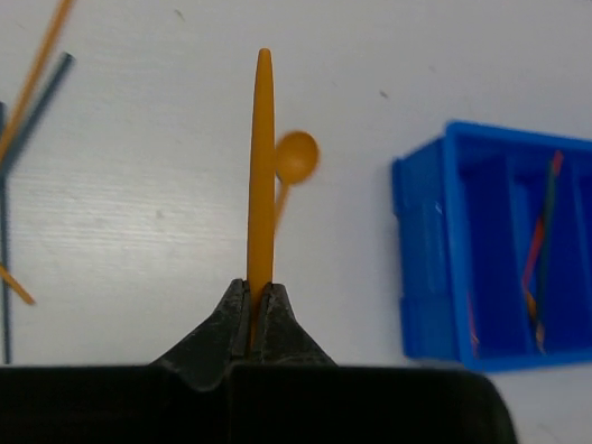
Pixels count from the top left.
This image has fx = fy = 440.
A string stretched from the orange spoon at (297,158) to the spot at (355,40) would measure 15.3cm.
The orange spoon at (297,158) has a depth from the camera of 38.4cm.
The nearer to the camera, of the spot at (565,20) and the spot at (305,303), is the spot at (305,303).
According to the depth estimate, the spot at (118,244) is 32.8cm from the camera.
